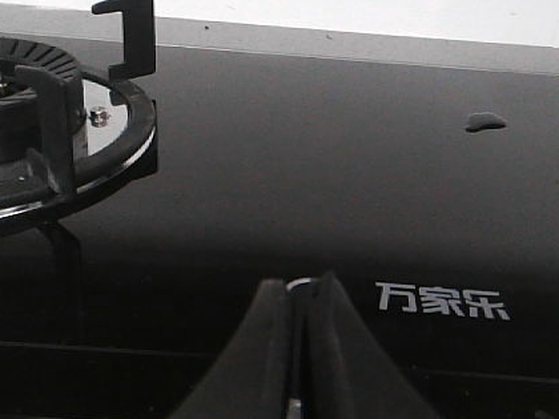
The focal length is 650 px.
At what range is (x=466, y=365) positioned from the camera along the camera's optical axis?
0.215m

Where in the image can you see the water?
[482, 124]

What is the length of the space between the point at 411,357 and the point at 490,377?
0.081 feet

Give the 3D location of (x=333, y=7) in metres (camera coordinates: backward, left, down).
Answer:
(-0.536, -0.045, -0.169)

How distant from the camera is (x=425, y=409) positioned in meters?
0.078

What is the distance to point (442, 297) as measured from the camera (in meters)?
0.246

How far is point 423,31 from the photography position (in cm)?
54.4

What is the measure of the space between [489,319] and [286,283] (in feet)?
0.241

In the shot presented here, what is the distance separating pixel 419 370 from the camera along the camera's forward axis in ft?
0.698

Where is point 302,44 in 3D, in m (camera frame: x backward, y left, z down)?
(-0.508, -0.018, -0.130)

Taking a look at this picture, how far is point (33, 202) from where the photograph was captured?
0.906ft

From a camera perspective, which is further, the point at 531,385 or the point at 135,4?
the point at 135,4

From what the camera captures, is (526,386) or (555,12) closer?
(526,386)

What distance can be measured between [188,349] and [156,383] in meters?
0.016

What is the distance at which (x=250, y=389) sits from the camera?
0.081 meters

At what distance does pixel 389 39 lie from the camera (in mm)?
535

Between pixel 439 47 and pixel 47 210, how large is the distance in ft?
1.183

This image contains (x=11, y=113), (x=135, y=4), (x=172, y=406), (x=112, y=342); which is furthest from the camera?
(x=135, y=4)
